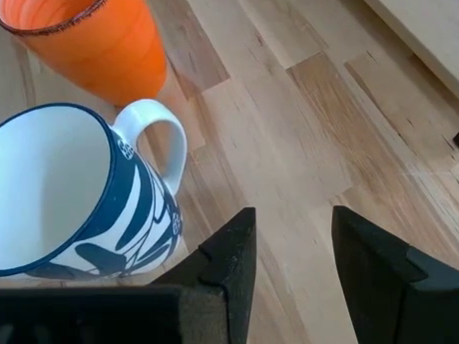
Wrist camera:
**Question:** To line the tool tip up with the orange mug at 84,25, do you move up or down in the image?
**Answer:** up

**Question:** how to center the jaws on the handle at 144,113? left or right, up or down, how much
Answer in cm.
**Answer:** 7.3 to the left and 2.3 up

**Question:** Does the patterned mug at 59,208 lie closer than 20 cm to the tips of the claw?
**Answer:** yes

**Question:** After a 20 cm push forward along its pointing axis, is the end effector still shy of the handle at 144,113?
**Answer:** no

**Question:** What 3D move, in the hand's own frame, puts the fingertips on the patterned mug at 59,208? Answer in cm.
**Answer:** 12.5 to the left, 2.9 down and 6.2 forward

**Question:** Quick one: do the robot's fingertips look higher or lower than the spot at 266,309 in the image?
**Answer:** higher

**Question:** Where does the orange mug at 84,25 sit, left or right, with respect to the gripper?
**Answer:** left

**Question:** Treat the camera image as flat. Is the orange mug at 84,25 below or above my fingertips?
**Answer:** above

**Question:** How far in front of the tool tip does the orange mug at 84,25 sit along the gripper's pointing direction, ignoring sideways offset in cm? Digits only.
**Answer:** 11.6

